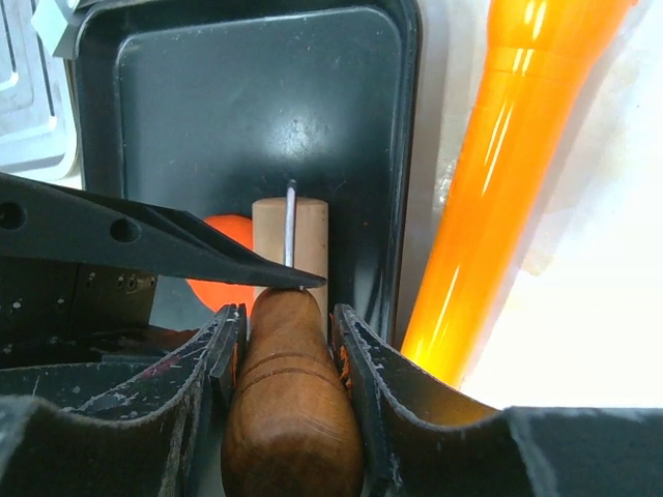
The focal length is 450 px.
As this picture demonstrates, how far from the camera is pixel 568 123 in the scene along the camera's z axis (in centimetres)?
19.4

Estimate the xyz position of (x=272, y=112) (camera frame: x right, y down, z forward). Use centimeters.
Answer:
(-3.4, -7.9, 25.8)

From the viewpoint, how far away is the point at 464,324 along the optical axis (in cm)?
20.4

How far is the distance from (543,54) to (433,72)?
0.201 feet

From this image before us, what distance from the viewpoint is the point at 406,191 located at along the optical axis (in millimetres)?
207

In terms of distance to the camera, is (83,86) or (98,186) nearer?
(83,86)

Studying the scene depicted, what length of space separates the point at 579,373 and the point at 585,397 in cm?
1.2

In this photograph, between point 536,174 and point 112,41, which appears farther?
point 112,41

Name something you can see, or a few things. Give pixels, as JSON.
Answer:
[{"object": "dough", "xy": [225, 295]}]

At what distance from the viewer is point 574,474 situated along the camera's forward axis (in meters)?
0.032

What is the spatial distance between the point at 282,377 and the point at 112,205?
100 mm

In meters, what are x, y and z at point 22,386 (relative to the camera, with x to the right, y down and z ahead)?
(-0.090, 0.040, 0.123)

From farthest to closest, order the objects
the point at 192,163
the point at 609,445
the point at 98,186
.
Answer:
the point at 98,186
the point at 192,163
the point at 609,445

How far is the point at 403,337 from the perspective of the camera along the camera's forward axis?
240 millimetres

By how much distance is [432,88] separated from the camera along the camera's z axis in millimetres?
216

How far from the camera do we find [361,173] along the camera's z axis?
0.786 ft

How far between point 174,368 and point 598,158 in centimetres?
18.6

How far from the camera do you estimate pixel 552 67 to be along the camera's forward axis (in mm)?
162
